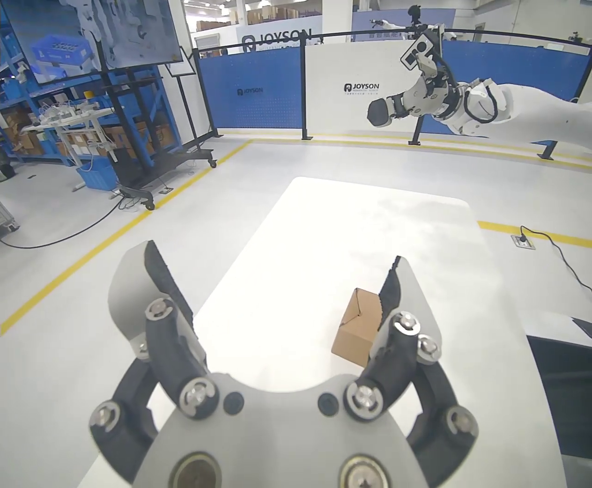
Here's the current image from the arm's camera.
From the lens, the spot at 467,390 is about 310 millimeters away.
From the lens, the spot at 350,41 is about 2409 millimeters away.
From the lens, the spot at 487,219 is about 1564 millimeters away.
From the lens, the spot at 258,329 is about 400 millimeters away.
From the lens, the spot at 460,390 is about 311 millimeters away.
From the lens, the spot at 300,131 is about 3182 millimeters away.
